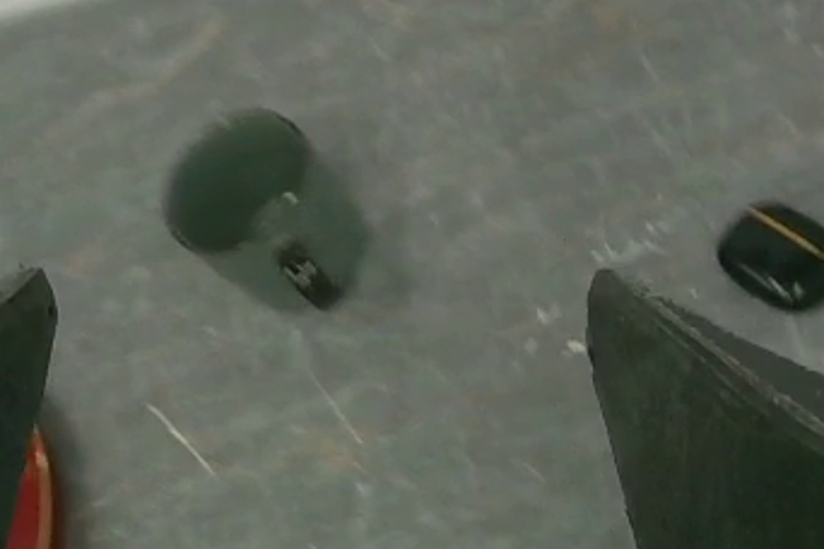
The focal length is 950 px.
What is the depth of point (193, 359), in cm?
56.9
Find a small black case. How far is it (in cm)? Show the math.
Pixel: (784, 251)
Opposite edges: (757, 296), (809, 217)
Size in the image = sqrt((809 - 757)^2 + (296 - 217)^2) = 95 px
True size: about 4.4 cm
Distance = focal length * true size / size in the image = 950 * 4.4 / 95 = 44.0 cm
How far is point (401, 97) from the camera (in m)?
0.609
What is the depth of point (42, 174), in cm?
72.1
